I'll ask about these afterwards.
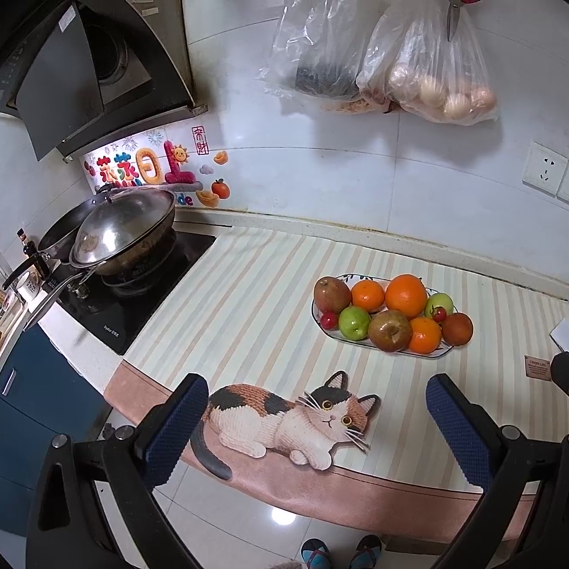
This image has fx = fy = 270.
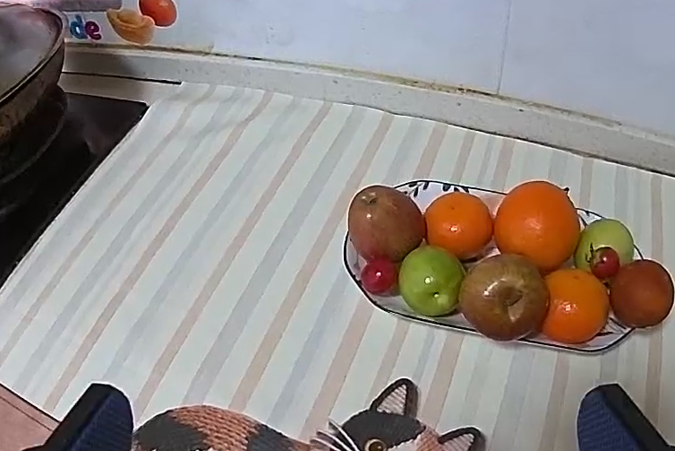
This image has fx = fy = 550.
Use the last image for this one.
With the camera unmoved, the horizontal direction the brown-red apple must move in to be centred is left.
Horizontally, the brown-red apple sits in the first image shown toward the right.
